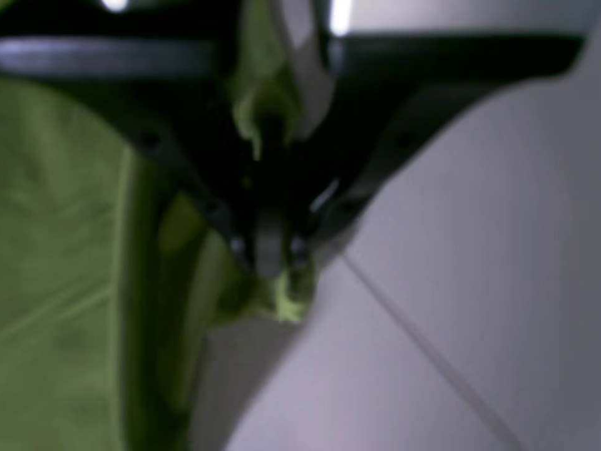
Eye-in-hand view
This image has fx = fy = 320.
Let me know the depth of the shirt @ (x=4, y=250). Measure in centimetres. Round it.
14
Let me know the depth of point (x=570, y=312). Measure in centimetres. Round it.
14
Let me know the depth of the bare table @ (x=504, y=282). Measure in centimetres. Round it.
14
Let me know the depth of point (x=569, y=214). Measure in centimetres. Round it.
14
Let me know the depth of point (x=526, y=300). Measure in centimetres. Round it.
14
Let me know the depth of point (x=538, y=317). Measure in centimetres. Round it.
14
